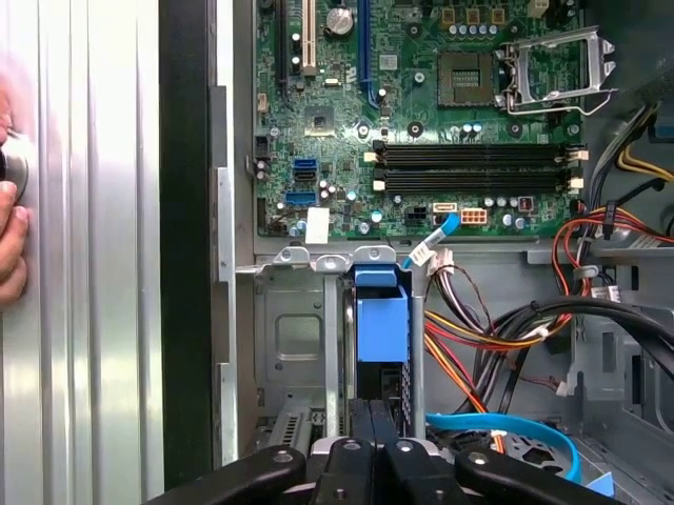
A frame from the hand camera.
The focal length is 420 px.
Prompt: From where this photo was taken, how far away is the disk near [379, 327] (cm)?
Response: About 17.4 centimetres.

Prompt: From where this photo was taken, how far away is point [606, 100] (cm)?
Response: About 28.8 centimetres.

Prompt: From where this photo was taken, how far away is point [625, 442] (cm)?
Response: About 27.1 centimetres.

